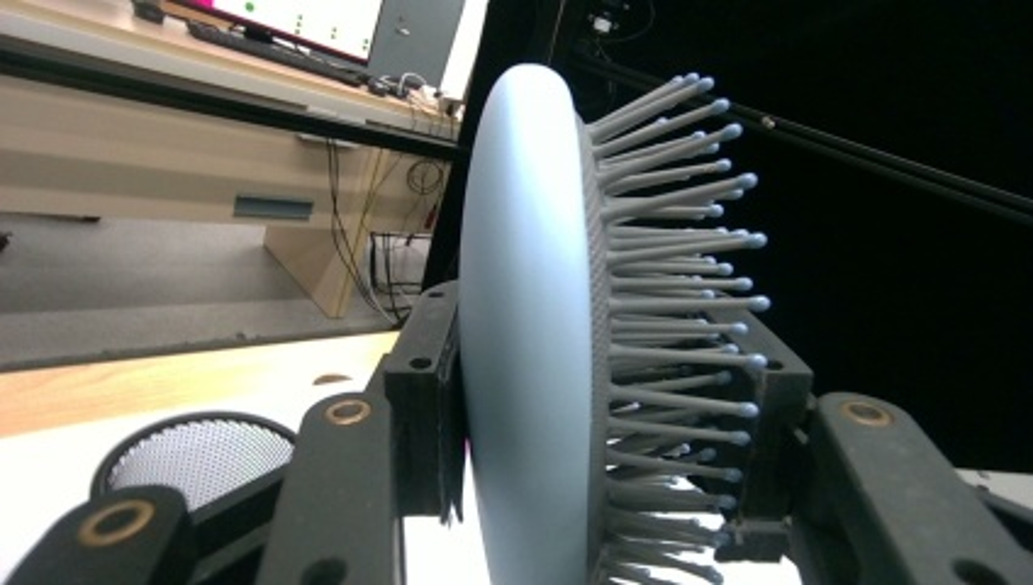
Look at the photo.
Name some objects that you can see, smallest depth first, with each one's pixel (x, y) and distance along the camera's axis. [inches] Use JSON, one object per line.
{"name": "black mesh pen holder", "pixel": [205, 457], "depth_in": 10.5}
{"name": "wooden desk", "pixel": [57, 427], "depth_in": 14.2}
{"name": "wooden desk", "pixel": [62, 149], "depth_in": 43.0}
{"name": "black keyboard", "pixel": [205, 32], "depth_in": 52.3}

